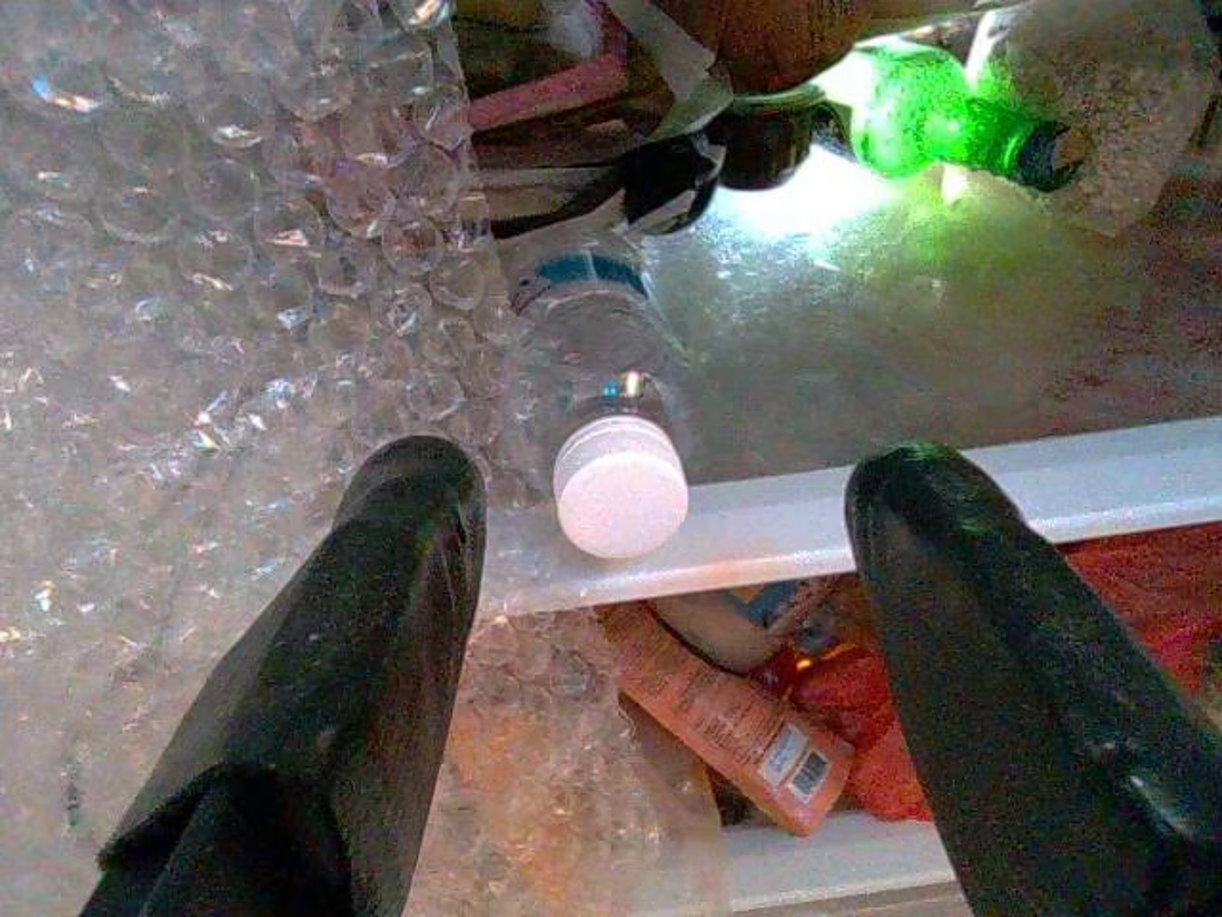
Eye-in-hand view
With axes x forward, y right, z up, give the vector in metres that goes from the camera to the bottle.
(0.418, 0.155, 0.190)
